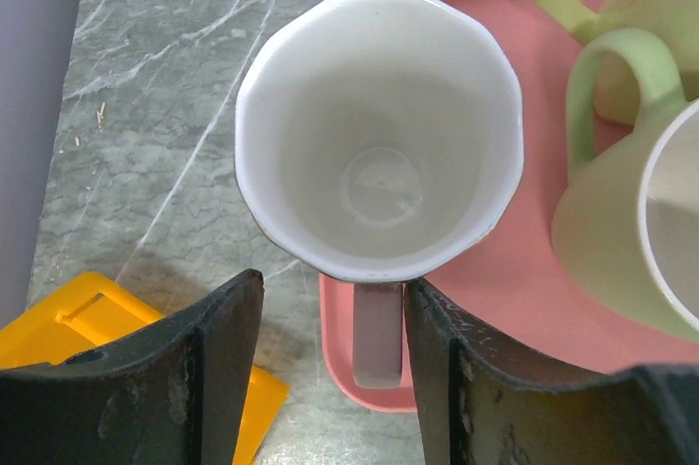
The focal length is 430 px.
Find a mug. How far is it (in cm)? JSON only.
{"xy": [664, 221], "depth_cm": 20.7}
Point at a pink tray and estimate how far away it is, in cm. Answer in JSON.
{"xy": [504, 280], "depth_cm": 22.4}
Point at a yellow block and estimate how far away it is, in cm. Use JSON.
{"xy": [91, 312], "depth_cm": 20.5}
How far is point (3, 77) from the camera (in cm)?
24.3
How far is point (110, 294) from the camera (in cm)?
21.2
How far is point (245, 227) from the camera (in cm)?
24.1
